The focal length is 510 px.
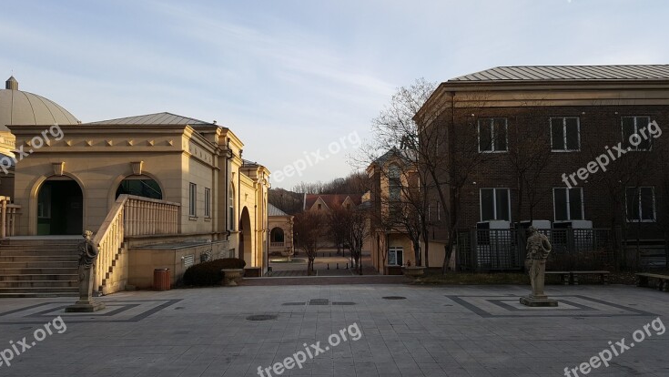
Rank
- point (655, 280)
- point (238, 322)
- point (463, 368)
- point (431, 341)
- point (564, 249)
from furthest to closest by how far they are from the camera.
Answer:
point (564, 249), point (655, 280), point (238, 322), point (431, 341), point (463, 368)

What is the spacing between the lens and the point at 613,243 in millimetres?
21491

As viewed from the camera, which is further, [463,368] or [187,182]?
[187,182]

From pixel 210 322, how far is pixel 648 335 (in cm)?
871

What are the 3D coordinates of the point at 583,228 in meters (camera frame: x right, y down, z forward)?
(10.88, 1.73, 22.58)

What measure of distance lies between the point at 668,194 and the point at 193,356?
2110cm

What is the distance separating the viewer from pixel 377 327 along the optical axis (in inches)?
415

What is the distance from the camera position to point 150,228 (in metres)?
20.1

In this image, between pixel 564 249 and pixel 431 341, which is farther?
pixel 564 249

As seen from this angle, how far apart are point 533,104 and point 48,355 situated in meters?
22.7

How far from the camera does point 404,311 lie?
1248cm

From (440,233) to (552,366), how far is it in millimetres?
20434

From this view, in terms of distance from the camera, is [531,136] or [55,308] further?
[531,136]

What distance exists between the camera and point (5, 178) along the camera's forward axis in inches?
955

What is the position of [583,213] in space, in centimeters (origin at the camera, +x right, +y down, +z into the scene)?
(1197, 120, 2484)

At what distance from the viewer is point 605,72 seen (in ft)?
90.3

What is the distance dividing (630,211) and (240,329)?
19909 mm

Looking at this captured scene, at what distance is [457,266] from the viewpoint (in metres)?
23.4

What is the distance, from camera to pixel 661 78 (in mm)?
24985

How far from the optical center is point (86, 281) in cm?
1246

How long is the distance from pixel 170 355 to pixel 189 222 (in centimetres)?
1747

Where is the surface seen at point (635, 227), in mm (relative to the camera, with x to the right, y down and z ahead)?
(14093, 1811, 24234)

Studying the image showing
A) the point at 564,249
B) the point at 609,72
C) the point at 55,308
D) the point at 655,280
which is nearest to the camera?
the point at 55,308
